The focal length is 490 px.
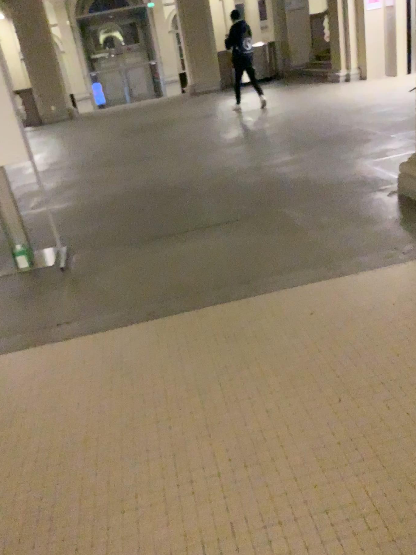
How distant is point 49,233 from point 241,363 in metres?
2.71

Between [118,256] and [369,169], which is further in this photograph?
[369,169]

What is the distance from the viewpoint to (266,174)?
469 centimetres

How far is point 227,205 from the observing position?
4.01 m

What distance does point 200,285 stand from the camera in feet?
9.14

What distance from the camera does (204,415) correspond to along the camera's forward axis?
70.7 inches

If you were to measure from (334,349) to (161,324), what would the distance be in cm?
88

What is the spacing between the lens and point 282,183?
435 cm

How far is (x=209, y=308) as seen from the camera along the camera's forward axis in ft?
8.30

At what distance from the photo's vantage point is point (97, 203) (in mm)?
4718

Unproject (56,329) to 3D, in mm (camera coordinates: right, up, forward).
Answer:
(-805, -275, 2608)

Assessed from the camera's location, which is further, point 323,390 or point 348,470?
point 323,390

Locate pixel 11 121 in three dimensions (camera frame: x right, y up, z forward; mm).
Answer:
(-1290, 1021, 3181)

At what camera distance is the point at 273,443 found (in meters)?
1.62

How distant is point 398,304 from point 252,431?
0.99m

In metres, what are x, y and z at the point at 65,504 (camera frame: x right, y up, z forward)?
(-0.44, -0.71, 1.54)

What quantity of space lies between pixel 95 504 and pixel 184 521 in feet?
0.97

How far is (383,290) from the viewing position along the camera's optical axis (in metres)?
2.37

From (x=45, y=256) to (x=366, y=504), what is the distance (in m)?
2.85

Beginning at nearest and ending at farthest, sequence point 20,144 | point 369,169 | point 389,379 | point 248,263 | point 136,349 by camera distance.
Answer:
1. point 389,379
2. point 136,349
3. point 248,263
4. point 20,144
5. point 369,169

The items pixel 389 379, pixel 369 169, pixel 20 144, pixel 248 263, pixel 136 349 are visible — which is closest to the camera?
pixel 389 379

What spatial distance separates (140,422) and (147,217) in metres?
2.52

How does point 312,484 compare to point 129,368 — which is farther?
point 129,368
